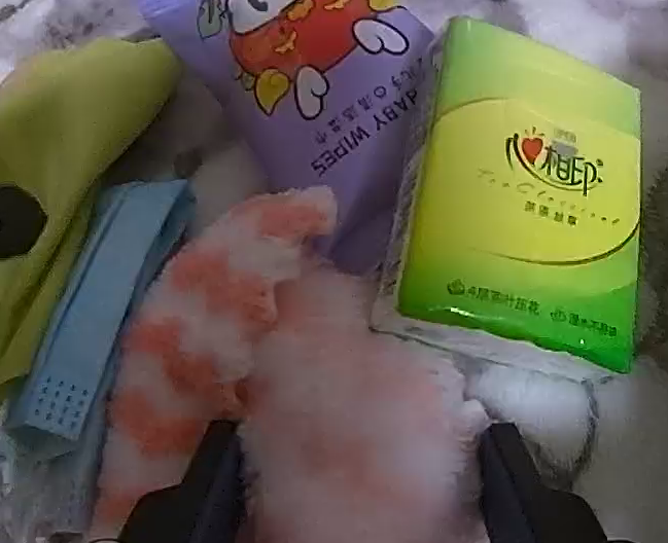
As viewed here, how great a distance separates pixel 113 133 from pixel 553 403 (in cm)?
12.7

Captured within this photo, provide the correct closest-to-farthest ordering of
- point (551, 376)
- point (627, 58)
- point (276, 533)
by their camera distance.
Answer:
point (276, 533), point (551, 376), point (627, 58)

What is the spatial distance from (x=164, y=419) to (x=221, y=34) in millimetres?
95

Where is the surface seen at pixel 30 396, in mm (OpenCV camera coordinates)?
(-60, 25, 114)

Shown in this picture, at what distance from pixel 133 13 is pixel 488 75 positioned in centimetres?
15.2

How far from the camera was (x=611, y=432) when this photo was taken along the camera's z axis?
11.9cm

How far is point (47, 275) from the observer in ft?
0.440

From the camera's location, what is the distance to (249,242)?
124mm

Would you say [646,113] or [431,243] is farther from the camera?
[646,113]

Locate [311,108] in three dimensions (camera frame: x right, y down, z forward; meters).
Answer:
(-0.005, -0.037, 0.141)

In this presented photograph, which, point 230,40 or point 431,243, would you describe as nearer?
point 431,243

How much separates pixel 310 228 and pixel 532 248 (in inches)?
1.67

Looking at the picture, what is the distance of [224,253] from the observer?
12.7 centimetres

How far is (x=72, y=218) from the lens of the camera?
145mm

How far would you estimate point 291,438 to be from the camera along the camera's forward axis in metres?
0.103

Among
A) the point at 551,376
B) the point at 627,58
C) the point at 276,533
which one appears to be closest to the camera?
the point at 276,533

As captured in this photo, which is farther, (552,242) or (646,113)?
(646,113)

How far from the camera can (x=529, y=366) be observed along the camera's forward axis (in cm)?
11.7

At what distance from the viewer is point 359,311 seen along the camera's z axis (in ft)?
0.383

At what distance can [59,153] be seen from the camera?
14.6 cm

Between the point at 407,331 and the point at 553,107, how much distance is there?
0.171ft

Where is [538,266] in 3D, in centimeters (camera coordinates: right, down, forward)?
(3.5, -0.1, 10.5)

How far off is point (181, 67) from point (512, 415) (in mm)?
133
